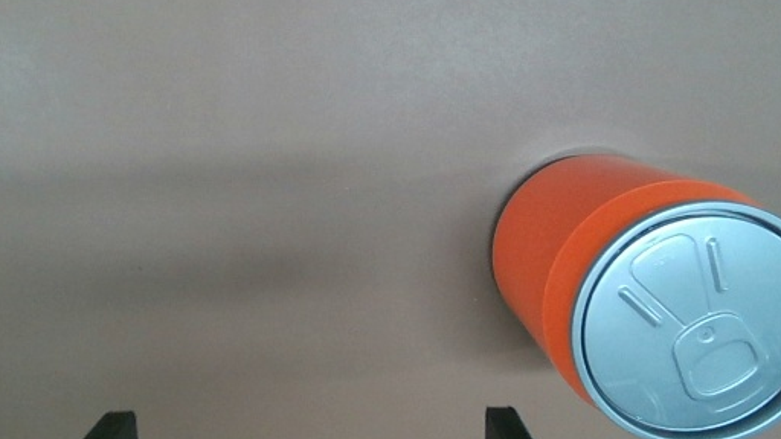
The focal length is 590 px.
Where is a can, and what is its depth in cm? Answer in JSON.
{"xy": [674, 299], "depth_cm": 36.9}
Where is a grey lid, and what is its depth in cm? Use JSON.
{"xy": [702, 322], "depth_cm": 36.8}
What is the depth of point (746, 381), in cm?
37.9
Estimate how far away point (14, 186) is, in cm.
57.6
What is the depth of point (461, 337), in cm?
59.1
